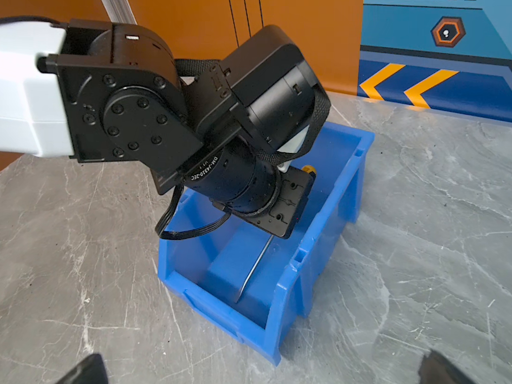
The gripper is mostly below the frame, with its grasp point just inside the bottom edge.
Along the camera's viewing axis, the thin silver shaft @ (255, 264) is 15.7 inches out.
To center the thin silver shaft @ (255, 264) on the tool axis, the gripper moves 0.3 inches left and 6.8 inches down.
